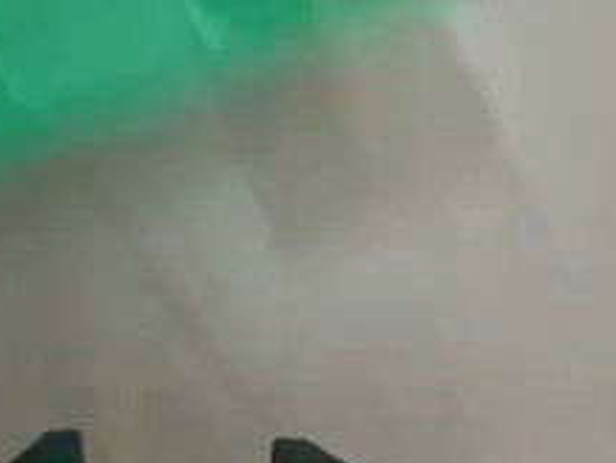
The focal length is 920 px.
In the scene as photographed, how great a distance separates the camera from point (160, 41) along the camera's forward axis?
17.8 centimetres

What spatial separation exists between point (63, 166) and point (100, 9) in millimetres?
31

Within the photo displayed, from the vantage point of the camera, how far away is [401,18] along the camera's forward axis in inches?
7.55

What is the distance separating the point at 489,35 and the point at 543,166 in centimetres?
2.8

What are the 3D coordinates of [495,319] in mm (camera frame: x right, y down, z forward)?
(35, 17, 191)

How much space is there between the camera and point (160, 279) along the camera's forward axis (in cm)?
17.8

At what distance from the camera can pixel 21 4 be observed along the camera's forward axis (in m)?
0.175

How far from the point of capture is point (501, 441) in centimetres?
18.9

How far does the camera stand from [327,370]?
0.183 m

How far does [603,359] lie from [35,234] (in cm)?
11.3

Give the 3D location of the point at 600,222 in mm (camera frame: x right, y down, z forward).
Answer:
(55, -1, 197)

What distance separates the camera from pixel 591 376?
0.194 metres

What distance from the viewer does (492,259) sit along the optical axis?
0.192m

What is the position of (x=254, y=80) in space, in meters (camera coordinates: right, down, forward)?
(-0.011, -0.029, 0.185)

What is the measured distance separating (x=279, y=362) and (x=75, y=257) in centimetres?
4.5

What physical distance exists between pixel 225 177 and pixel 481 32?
5.7 centimetres

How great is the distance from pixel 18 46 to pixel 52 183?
0.027 metres

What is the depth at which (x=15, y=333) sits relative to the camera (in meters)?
0.171
